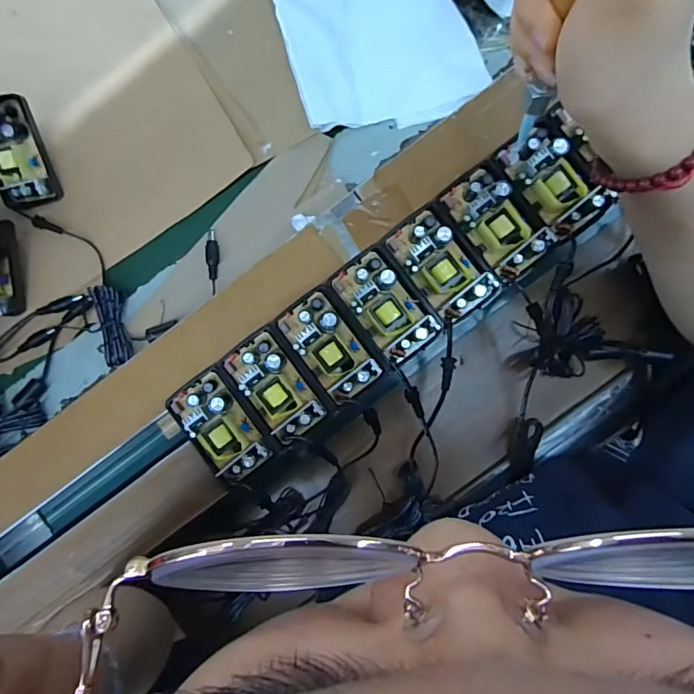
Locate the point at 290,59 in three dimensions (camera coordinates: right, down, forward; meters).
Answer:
(-0.046, -0.233, 0.371)

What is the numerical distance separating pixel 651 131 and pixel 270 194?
0.27m

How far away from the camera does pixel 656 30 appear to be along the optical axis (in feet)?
0.57

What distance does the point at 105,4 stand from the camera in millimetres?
384

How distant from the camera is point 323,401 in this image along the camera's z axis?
33.3 centimetres

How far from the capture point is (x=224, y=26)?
0.39 meters

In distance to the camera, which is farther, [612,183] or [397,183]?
[397,183]

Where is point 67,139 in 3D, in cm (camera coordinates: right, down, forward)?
(-23.9, -17.7, 38.4)

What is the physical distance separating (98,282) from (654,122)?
0.40 m

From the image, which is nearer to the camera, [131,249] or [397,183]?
[397,183]

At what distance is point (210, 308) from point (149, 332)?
76 millimetres

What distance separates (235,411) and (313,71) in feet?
0.92

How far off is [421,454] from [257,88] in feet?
1.10

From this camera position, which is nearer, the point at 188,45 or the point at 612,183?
the point at 612,183

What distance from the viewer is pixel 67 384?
391mm

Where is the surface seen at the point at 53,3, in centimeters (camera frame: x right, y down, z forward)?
(-25.1, -29.4, 38.5)

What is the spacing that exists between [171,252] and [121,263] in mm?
47

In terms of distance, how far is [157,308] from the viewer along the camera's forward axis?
381 millimetres

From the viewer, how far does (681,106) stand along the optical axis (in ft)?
0.66

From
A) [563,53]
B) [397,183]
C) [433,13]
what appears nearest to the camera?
[563,53]

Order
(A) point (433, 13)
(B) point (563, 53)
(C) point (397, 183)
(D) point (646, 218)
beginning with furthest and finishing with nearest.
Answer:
(A) point (433, 13), (C) point (397, 183), (D) point (646, 218), (B) point (563, 53)

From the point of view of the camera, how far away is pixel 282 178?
1.252 ft

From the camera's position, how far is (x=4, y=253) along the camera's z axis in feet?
1.19
